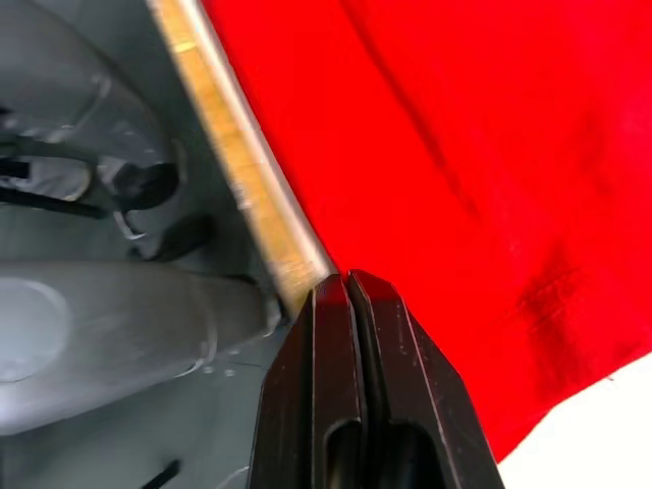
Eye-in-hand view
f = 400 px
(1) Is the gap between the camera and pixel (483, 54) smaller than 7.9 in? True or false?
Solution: True.
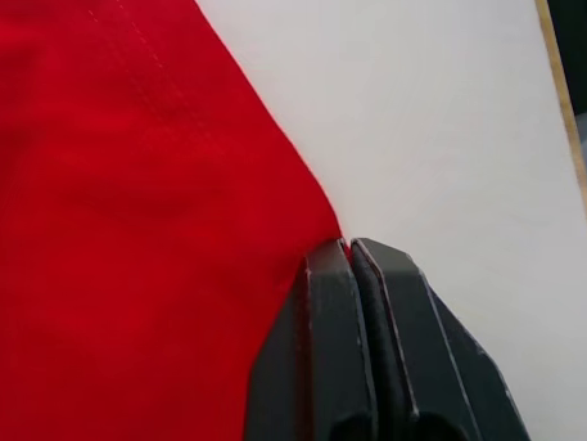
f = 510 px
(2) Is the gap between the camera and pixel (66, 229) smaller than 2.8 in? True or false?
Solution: False.
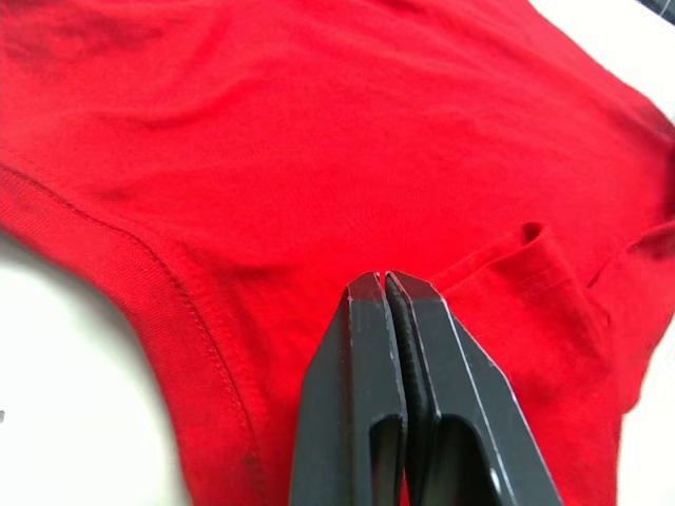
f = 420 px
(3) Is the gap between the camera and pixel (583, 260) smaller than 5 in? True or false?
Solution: False.
